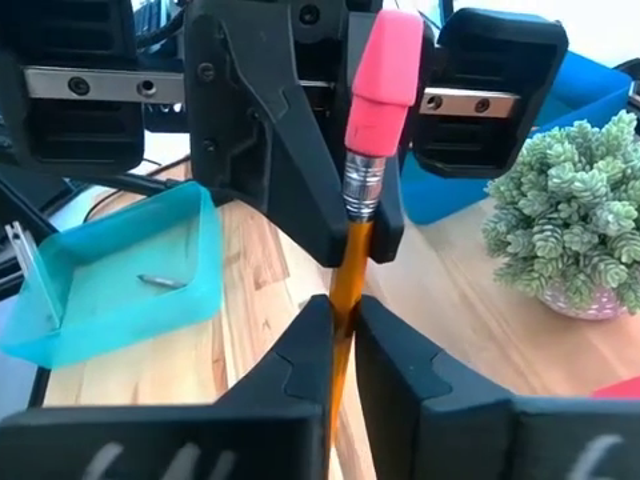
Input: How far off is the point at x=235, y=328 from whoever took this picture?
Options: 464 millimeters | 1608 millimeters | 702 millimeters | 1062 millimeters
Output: 464 millimeters
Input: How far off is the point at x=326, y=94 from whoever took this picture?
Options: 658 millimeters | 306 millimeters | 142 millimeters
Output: 142 millimeters
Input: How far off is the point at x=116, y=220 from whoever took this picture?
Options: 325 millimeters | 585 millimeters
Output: 585 millimeters
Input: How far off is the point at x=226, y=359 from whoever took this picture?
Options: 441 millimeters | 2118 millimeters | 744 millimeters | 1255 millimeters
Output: 441 millimeters
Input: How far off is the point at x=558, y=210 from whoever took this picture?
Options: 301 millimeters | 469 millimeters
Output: 301 millimeters
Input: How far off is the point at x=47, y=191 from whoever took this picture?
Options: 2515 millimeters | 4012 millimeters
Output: 2515 millimeters
